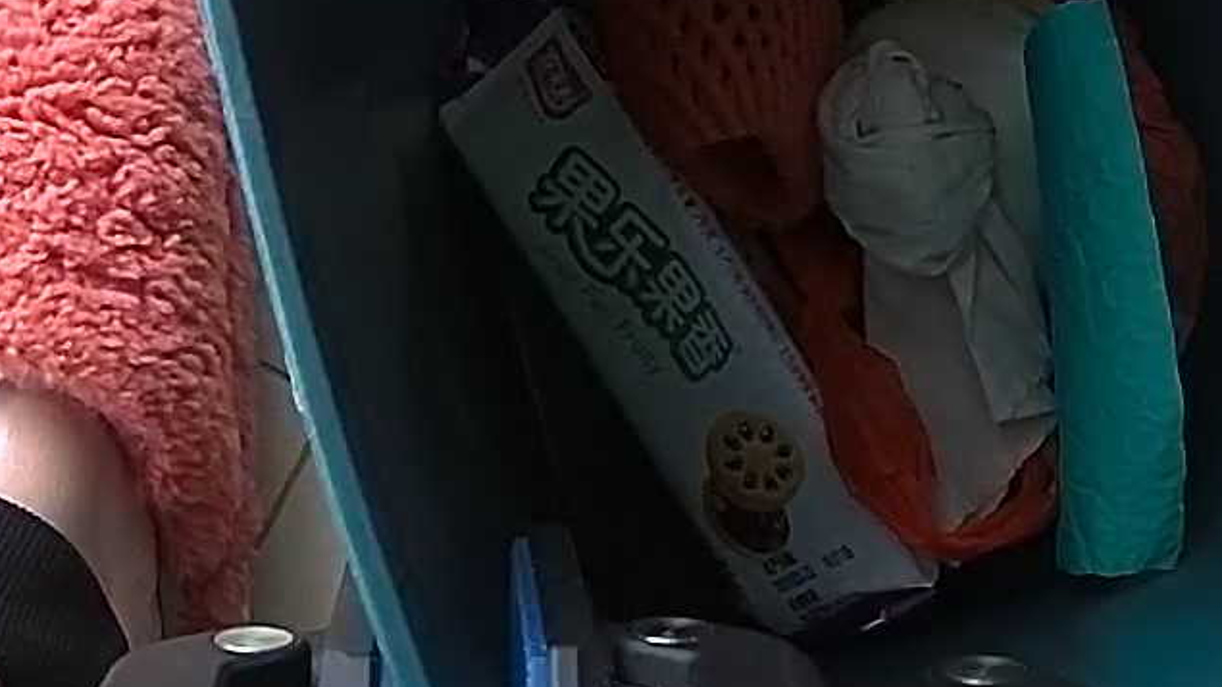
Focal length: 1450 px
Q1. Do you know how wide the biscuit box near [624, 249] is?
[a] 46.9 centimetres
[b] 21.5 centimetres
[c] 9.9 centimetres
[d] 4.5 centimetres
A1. d

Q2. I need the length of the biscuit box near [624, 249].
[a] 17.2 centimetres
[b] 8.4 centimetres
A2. a

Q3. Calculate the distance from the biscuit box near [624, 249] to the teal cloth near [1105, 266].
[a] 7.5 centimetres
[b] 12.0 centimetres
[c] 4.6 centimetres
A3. b

